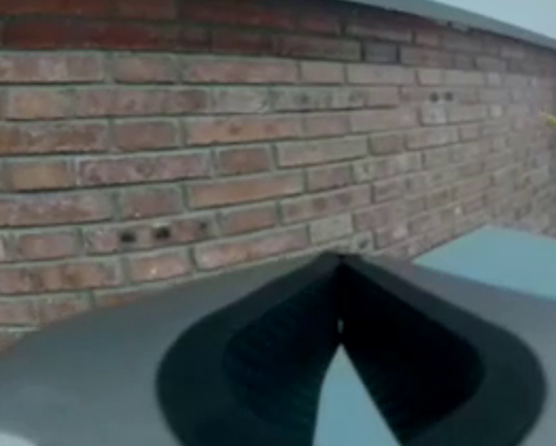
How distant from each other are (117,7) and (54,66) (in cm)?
14.6

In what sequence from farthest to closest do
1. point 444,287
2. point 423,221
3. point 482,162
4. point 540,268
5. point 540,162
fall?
point 540,162, point 482,162, point 423,221, point 540,268, point 444,287

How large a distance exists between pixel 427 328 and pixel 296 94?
0.603 m

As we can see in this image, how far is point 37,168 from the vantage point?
477mm

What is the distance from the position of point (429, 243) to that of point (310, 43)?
2.047 ft

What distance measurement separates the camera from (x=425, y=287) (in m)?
0.091

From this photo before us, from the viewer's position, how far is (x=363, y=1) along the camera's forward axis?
0.551 metres

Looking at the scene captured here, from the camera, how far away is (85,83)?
1.536ft

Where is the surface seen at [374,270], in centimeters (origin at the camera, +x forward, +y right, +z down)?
(10.5, 3.0, 1.6)

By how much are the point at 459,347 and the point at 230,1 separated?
0.634 meters

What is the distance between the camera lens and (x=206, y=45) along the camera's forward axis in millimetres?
521

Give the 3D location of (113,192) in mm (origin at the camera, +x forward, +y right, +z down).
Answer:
(534, -276, -38)

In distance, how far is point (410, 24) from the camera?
0.681 metres

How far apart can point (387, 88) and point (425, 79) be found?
148 mm

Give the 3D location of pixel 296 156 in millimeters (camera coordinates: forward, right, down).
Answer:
(644, 35, -132)

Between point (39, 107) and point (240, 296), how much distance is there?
0.552 meters

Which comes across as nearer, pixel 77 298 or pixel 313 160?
pixel 77 298

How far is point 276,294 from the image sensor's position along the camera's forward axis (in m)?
0.096

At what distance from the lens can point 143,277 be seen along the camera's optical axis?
588 millimetres

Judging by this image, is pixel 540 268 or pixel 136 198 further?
pixel 540 268

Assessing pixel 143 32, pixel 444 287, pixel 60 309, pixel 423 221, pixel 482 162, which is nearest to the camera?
pixel 444 287

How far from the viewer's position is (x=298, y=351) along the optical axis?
0.103 meters

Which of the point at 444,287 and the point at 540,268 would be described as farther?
the point at 540,268
